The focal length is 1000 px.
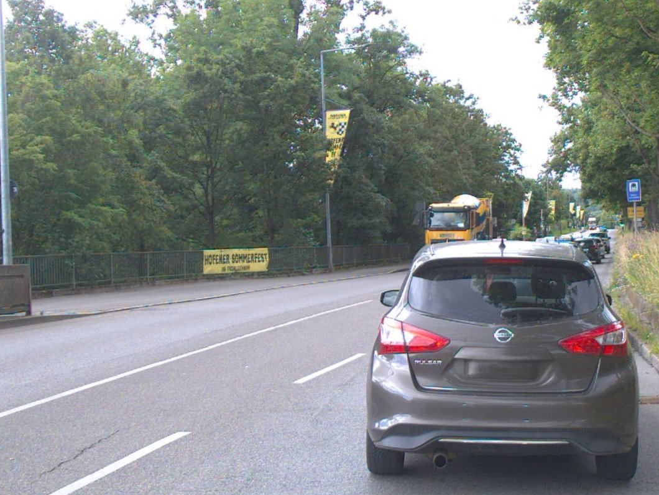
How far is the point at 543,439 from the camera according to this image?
5.83 m

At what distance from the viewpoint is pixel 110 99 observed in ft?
118

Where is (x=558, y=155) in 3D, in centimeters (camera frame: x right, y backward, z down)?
(1579, -6815, -607)

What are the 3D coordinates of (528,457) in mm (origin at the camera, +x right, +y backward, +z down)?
(1348, -6743, 1367)

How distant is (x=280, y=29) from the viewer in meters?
53.1

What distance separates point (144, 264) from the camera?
144 feet

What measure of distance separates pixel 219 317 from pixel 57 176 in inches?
585

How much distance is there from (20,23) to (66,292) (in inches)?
467

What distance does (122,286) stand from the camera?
115ft

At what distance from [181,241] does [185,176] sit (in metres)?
4.67

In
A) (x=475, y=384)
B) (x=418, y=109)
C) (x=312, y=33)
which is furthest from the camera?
(x=418, y=109)

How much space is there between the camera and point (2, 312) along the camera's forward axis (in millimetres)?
19065

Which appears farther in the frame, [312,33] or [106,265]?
[312,33]

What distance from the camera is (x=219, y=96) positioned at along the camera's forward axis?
147 ft

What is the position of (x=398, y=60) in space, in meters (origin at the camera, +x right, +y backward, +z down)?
(4.67, -67.93, -12.06)

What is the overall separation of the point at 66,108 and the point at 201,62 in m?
11.5

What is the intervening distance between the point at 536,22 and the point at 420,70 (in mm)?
44395

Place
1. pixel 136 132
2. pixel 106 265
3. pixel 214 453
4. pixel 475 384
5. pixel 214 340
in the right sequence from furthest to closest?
pixel 136 132 > pixel 106 265 > pixel 214 340 > pixel 214 453 > pixel 475 384

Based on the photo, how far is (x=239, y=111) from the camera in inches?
1860

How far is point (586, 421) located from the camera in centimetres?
577

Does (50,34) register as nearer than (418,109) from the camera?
Yes

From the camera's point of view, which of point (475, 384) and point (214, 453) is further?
point (214, 453)

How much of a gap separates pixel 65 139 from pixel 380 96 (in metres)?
34.9
